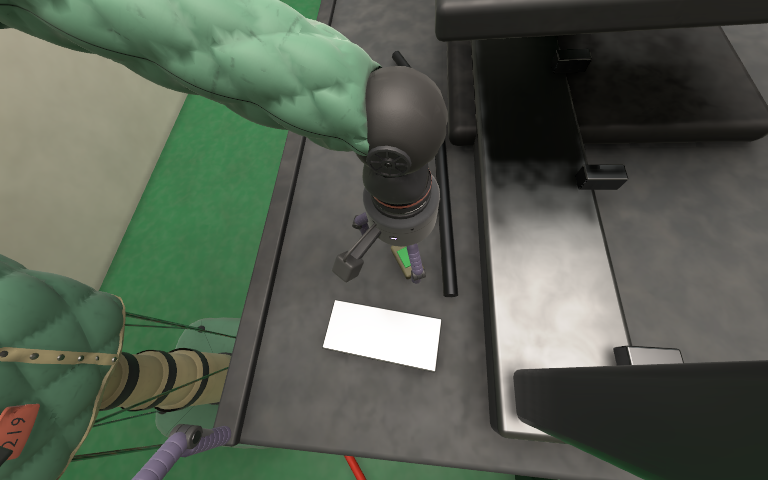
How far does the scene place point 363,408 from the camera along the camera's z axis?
0.447 metres

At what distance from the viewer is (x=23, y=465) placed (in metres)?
0.424

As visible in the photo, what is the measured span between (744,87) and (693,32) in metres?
0.163

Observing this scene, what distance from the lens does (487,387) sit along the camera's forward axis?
441mm

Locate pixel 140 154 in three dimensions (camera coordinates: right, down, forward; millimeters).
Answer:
(-1425, -500, 1762)

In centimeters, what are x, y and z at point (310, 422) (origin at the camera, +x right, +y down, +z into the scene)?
(-10.9, 27.1, 44.7)

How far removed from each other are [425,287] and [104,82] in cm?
204.4

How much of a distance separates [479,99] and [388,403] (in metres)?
0.566

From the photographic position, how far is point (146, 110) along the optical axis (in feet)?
5.885

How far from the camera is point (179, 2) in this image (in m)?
0.155

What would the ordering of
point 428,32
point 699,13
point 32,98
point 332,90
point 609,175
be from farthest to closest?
1. point 32,98
2. point 428,32
3. point 609,175
4. point 699,13
5. point 332,90

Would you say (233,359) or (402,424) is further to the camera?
(233,359)

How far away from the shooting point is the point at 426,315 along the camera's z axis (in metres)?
0.492

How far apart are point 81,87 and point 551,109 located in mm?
2041

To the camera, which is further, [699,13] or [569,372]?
[699,13]

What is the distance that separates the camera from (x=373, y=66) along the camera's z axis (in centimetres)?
20.7

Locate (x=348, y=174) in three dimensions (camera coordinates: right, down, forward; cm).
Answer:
(-7.3, -13.5, 62.2)

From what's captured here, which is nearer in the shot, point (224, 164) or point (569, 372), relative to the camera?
point (569, 372)

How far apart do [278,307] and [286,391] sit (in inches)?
5.28

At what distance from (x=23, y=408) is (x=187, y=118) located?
2.064 m

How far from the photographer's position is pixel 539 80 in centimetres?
59.2

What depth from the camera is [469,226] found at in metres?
0.547

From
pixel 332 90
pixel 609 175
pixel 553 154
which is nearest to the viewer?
pixel 332 90
